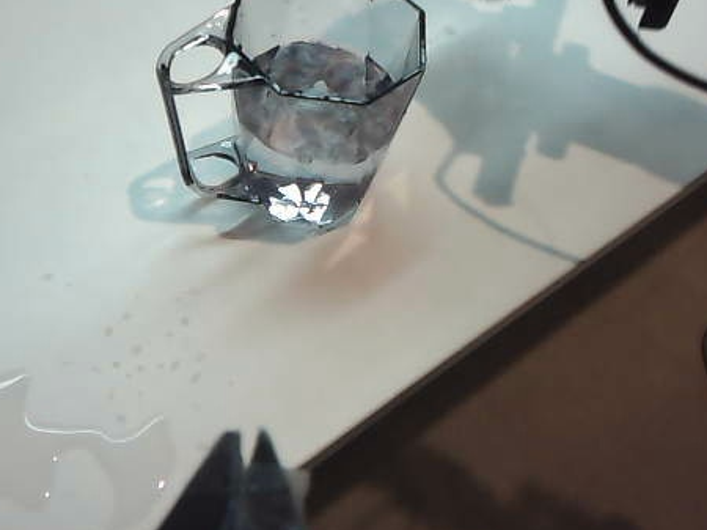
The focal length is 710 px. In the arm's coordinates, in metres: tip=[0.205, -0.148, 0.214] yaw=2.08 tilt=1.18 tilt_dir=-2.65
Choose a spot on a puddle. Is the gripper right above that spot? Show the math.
Puddle: pixel (21, 441)
Going straight down, the gripper lands: below the image
Offset right in the image ≈ -0.094 m
Offset up in the image ≈ 0.063 m
Image right, in the arm's axes = (cos(yaw), sin(yaw)) = (cos(2.08), sin(2.08)) = (-0.487, 0.873)
Image up, in the arm's axes = (-sin(yaw), cos(yaw)) = (-0.873, -0.487)
Move = offset right · image right + offset up · image up = -0.094 · (-0.487, 0.873) + 0.063 · (-0.873, -0.487) = (-0.009, -0.113) m
Target = tip + move = (0.205, -0.148) + (-0.009, -0.113) = (0.196, -0.261) m
Distance to move = √((-0.009)² + (-0.113)²) = 0.113 m
Lined up (within 0.02 m)? 0.113 ≥ 0.02, so no
